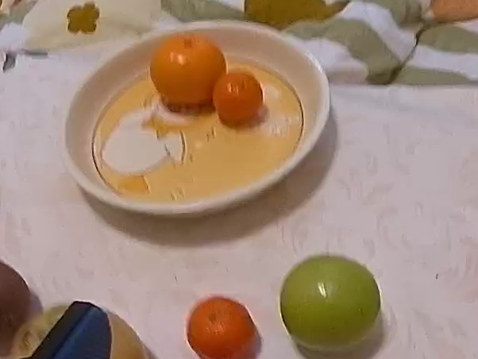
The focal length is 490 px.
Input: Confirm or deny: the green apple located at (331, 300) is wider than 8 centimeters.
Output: No
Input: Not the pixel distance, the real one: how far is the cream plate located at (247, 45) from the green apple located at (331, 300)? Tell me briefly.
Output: They're about 25.2 centimeters apart.
